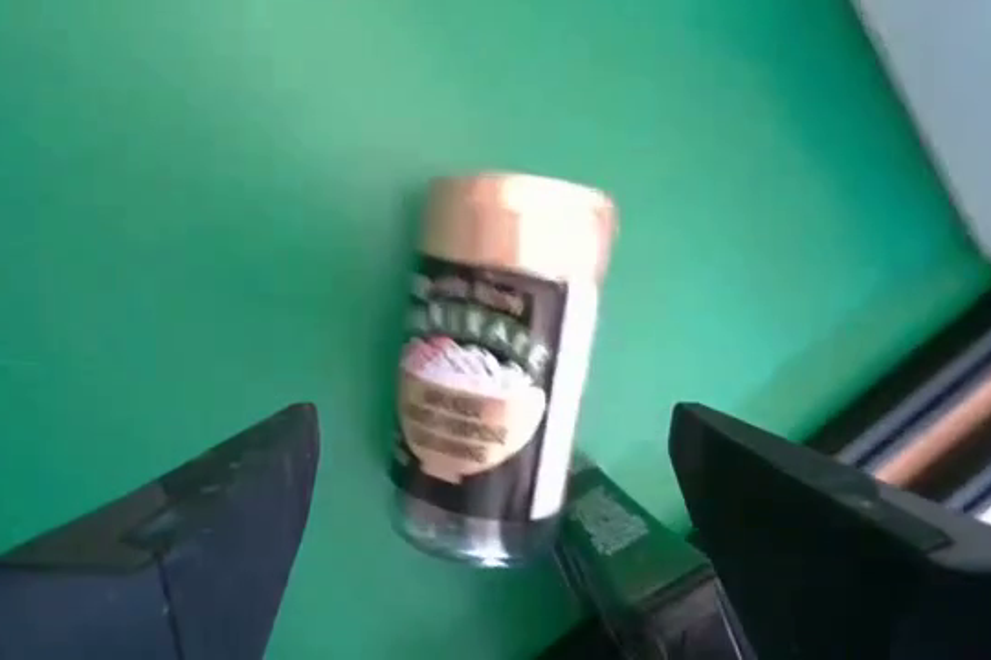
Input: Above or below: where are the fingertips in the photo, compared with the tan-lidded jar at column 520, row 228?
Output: below
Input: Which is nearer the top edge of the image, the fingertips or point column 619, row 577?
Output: the fingertips
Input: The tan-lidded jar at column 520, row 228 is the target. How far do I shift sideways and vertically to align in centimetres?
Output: 0.9 right / 2.6 up
